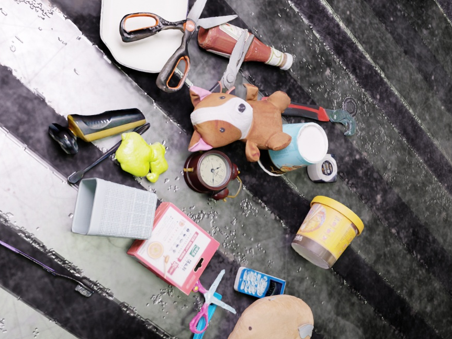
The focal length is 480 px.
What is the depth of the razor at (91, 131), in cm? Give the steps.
Edge pixels: (57, 143), (138, 109)
Physical span across the view ≈ 14.7 cm
Apparent span = √((138 - 57)² + (143 - 109)²) = 88 px
Distance from the camera = focal length · physical span / apparent span = 480 · 14.7 / 88 = 80.2 cm
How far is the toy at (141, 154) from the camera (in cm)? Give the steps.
Edge pixels: (118, 148), (168, 168)
Physical span across the view ≈ 9.4 cm
Apparent span = √((168 - 118)² + (168 - 148)²) = 54 px
Distance from the camera = focal length · physical span / apparent span = 480 · 9.4 / 54 = 83.6 cm
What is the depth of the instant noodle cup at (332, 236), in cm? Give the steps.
Edge pixels: (344, 204), (308, 260)
Physical span across the view ≈ 13.8 cm
Apparent span = √((344 - 308)² + (260 - 204)²) = 67 px
Distance from the camera = focal length · physical span / apparent span = 480 · 13.8 / 67 = 98.9 cm
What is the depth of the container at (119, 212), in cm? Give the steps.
Edge pixels: (75, 203), (154, 217)
Physical span across the view ≈ 13.1 cm
Apparent span = √((154 - 75)² + (217 - 203)²) = 80 px
Distance from the camera = focal length · physical span / apparent span = 480 · 13.1 / 80 = 78.6 cm
